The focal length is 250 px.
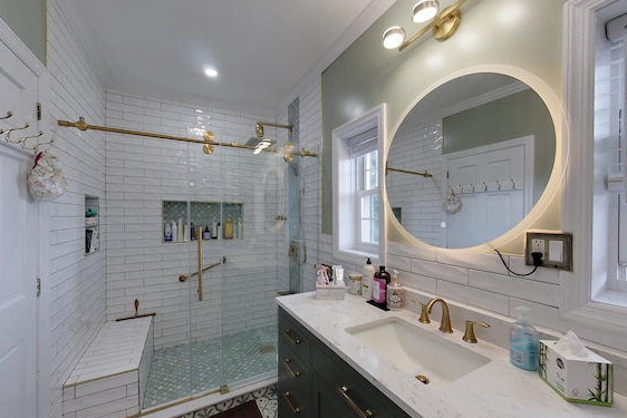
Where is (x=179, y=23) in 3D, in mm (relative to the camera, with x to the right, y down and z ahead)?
(-938, -1286, 1817)

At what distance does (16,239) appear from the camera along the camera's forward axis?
3.98 ft

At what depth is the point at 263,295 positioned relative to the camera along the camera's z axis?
2473mm

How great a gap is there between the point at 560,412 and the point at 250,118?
11.1ft

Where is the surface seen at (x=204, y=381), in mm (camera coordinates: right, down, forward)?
(-911, 1454, 2075)

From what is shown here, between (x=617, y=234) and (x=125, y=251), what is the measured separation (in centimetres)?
348

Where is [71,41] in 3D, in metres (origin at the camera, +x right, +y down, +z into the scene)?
(-1.67, -1.15, 1.81)

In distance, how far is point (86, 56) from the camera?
2060 mm

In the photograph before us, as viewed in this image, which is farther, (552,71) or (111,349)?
(111,349)

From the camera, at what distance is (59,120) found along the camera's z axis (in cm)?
166

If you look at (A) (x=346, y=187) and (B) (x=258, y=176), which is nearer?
(A) (x=346, y=187)

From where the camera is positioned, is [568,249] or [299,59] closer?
[568,249]

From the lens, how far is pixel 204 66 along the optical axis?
90.5 inches

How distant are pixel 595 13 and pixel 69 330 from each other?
3.04 metres

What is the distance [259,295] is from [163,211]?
1.46 m

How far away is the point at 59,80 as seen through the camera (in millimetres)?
1656

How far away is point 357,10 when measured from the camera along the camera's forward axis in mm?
1697

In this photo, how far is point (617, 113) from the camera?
2.56 feet

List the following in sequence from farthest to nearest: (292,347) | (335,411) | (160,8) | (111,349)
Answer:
(111,349) → (160,8) → (292,347) → (335,411)

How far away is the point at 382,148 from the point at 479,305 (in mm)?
968

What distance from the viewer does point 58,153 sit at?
163cm

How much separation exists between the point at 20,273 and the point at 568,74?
240 cm

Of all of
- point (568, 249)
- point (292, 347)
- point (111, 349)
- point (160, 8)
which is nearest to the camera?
point (568, 249)
